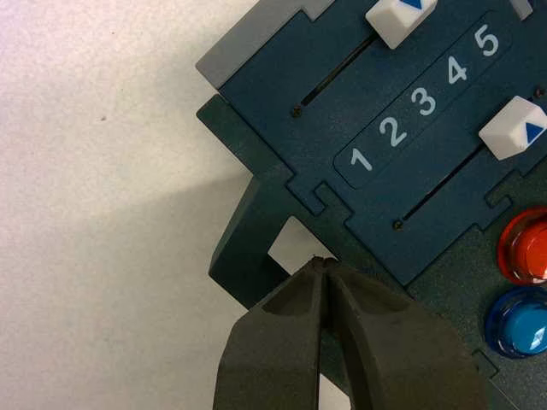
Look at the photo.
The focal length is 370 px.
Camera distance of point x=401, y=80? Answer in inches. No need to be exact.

About 5 inches from the camera.

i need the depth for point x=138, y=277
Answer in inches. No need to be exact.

Maybe 5 inches.

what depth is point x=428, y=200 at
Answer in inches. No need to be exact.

About 5 inches from the camera.

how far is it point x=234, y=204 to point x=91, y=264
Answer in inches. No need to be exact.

Roughly 2 inches in a straight line.

